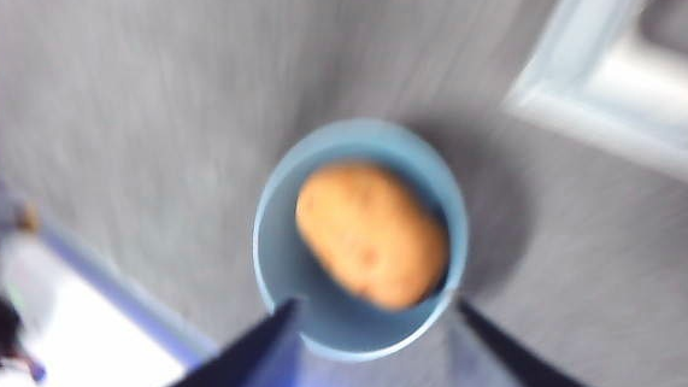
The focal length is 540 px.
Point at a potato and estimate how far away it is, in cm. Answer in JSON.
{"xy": [375, 239], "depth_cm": 27.0}
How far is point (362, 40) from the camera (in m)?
0.353
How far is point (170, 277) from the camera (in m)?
0.393
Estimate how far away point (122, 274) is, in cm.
41.2
